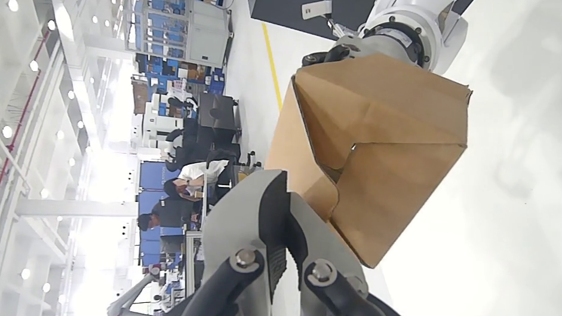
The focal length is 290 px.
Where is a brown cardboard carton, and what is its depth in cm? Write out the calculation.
Location: (368, 134)
Opposite edges: (290, 81), (433, 189)
Size in pixels = √((433 - 290)² + (189 - 81)²) = 179 px
Actual size ≈ 8.6 cm
Depth = focal length · actual size / size in pixels = 290 · 8.6 / 179 = 13.9 cm
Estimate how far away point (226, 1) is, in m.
5.676
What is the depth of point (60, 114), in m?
6.230
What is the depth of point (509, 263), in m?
0.420
